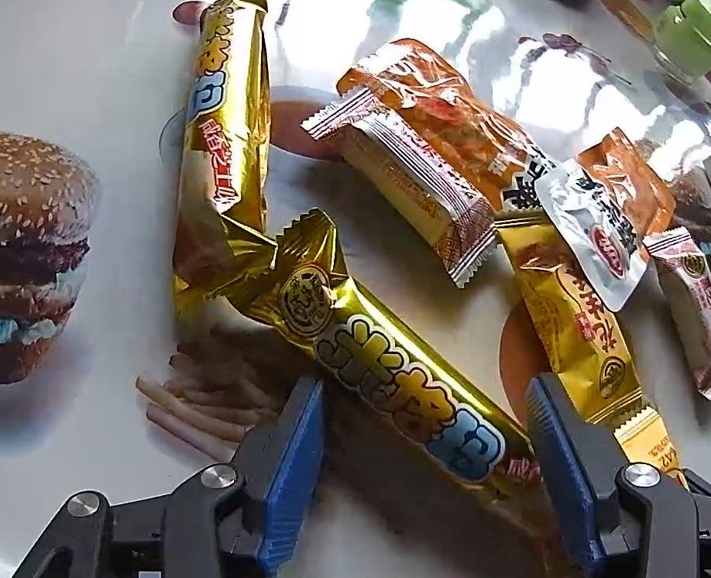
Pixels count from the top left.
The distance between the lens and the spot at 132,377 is 12.1 centimetres.
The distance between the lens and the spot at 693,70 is 26.6 centimetres.
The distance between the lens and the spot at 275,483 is 8.0 centimetres.
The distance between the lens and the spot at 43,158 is 13.3 centimetres.
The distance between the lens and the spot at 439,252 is 14.8 centimetres.
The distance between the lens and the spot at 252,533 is 7.2 centimetres.
